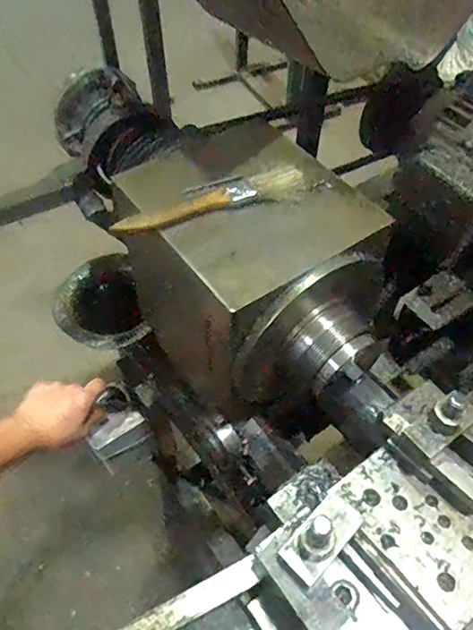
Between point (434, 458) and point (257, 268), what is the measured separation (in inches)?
7.11

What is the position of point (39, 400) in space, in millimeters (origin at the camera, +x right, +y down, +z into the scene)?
(-230, 100, 588)

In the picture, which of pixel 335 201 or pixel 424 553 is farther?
pixel 335 201

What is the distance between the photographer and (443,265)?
563mm

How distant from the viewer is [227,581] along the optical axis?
1.136 feet

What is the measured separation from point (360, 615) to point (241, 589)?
79mm

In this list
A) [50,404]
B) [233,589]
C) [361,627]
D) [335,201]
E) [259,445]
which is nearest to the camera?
[361,627]

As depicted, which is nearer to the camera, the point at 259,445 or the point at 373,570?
the point at 373,570

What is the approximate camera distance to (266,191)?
394 millimetres

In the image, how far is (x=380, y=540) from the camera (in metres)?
0.341

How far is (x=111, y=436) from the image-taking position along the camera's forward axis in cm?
67.4

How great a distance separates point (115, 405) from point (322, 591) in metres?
0.443

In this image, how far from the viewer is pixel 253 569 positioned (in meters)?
0.349

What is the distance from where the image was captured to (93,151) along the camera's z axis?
0.529 m

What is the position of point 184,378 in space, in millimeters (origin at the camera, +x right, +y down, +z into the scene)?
(-73, 90, 709)

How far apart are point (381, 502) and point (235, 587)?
117 millimetres

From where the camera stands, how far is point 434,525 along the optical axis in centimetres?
34.7

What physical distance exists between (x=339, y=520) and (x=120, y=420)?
0.440 meters

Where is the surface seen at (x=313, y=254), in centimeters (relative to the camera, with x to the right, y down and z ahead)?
(5.5, -4.4, 36.4)

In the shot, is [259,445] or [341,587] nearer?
[341,587]

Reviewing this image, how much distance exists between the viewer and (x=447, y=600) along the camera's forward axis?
0.318 m

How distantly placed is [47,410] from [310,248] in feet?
1.280

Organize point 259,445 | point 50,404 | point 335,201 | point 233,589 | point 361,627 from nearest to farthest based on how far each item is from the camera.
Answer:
point 361,627 < point 233,589 < point 335,201 < point 259,445 < point 50,404
